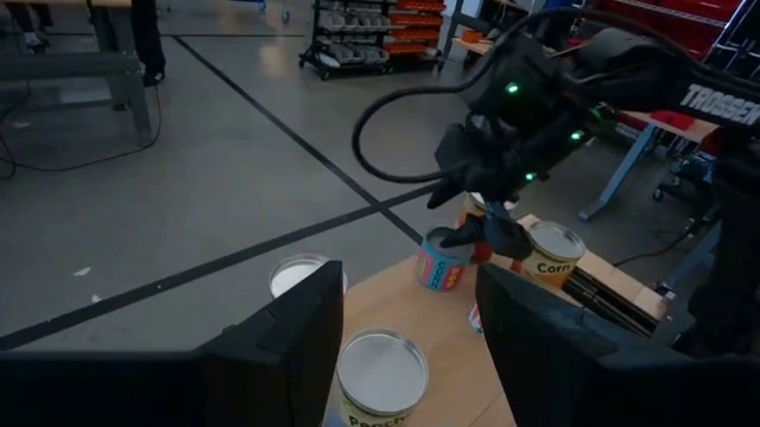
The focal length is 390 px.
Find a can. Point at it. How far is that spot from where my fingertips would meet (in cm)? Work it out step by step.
Where the fingertips would meet: pixel (418, 284), depth ≈ 11.0 cm
Can: pixel (442, 261), depth ≈ 46.8 cm
Ahead = object depth - fingertip depth = 46.8 - 11.0 = 35.8 cm
Right of the fingertips ≈ 6.3 cm
Down from the fingertips ≈ 3.5 cm
Straight-line distance = sqrt(ahead^2 + right^2 + down^2) = sqrt(35.8^2 + 6.3^2 + 3.5^2) = 36.5 cm
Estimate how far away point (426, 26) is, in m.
5.069
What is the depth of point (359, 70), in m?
4.542
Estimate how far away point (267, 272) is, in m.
1.776
